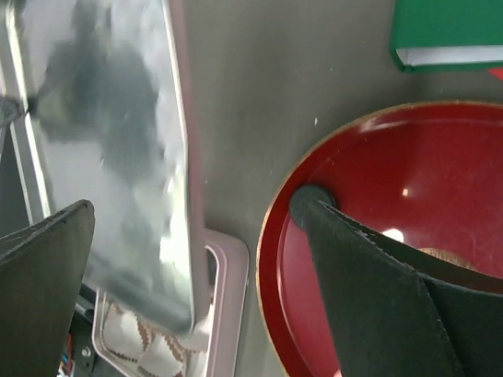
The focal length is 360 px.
**Question:** If this photo were rotated 90 degrees clockwise, would the lid @ (88, 13) end up nearer the top or bottom?
**Answer:** Top.

**Question:** Within the frame, could more equal-width items be lined up side by side to the right of the red plate @ (414, 170) than to its left?
**Answer:** No.

**Question:** Which edge of the lid @ (88, 13), left or right as the camera sees it, should a person grab to hold it at the end farthest from the gripper?
**Answer:** Left.

